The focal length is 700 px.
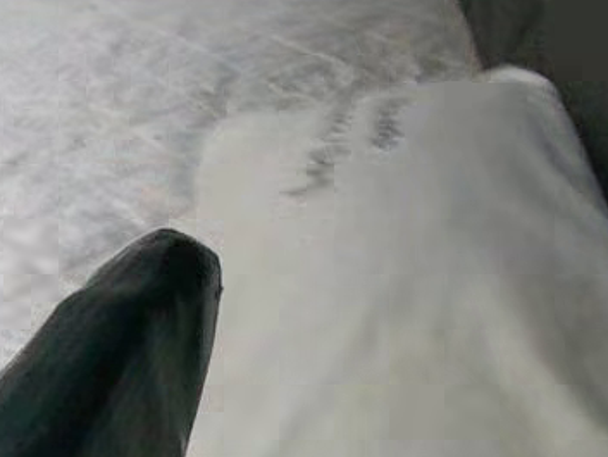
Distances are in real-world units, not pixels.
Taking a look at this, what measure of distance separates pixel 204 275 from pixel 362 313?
238mm

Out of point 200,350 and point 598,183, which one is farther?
point 598,183

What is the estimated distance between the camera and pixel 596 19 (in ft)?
1.46

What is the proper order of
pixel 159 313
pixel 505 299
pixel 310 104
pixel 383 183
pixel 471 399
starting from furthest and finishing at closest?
1. pixel 310 104
2. pixel 383 183
3. pixel 505 299
4. pixel 471 399
5. pixel 159 313

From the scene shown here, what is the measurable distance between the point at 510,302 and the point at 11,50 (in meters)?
0.89

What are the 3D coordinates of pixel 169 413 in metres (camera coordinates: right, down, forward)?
(-0.015, 0.022, 0.084)

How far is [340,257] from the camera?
1.198 ft

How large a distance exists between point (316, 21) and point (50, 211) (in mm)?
492

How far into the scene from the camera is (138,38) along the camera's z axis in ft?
3.31

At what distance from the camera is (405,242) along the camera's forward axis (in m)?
0.36

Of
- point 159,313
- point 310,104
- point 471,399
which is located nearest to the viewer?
point 159,313

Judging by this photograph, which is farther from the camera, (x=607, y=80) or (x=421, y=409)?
(x=607, y=80)

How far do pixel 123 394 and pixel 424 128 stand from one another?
1.328ft

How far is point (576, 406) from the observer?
10.41 inches

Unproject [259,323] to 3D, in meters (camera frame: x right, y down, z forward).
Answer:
(-0.021, 0.046, 0.345)

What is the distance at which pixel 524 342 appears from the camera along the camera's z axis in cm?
29.3

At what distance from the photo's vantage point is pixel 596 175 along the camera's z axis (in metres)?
0.46

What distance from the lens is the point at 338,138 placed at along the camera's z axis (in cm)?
47.2

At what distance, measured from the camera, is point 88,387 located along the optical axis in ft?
0.22

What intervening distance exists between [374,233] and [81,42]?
767 millimetres

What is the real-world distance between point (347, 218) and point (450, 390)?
0.445ft

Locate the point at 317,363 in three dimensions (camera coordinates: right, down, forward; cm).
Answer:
(0.7, 6.0, 31.6)

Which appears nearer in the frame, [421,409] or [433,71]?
[421,409]
